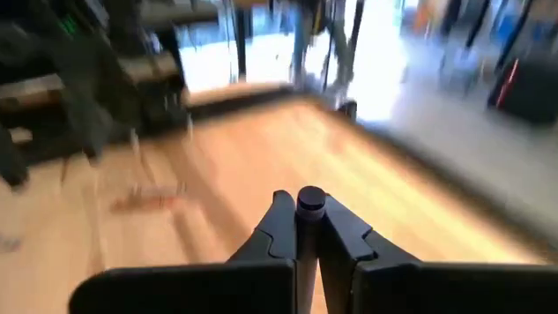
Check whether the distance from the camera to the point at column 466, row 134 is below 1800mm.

no

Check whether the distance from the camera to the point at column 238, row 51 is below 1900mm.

no

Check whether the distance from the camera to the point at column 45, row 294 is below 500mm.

yes

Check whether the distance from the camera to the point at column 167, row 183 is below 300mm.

no

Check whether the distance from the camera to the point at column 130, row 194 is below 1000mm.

yes

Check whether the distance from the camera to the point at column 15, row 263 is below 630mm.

yes

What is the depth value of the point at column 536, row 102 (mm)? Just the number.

2242

